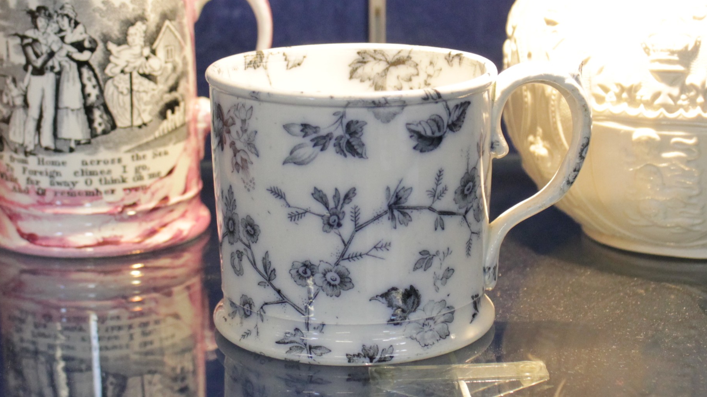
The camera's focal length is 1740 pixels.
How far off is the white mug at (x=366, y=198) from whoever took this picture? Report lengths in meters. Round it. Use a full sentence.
The white mug at (x=366, y=198) appears at a camera distance of 0.58 meters.

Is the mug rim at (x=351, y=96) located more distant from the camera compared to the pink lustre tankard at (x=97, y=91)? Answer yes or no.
no

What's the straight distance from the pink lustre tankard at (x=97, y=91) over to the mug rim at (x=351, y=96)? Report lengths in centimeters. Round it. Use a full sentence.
The 3D distance between the pink lustre tankard at (x=97, y=91) and the mug rim at (x=351, y=96) comes to 15 centimeters.

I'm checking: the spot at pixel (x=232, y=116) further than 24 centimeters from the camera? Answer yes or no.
yes

